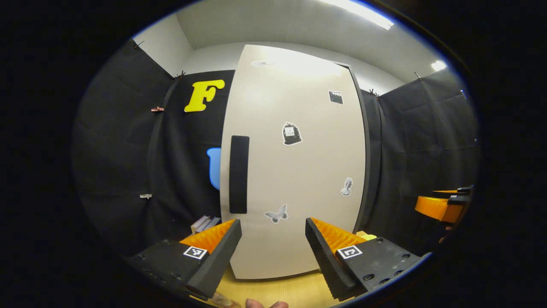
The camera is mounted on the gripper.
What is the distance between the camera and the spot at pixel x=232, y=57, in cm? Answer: It's roughly 91.1 cm from the lens.
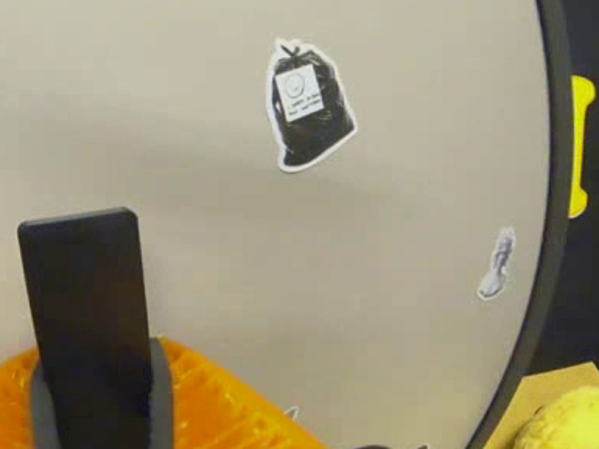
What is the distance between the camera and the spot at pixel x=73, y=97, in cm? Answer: It's roughly 12.7 cm from the lens.
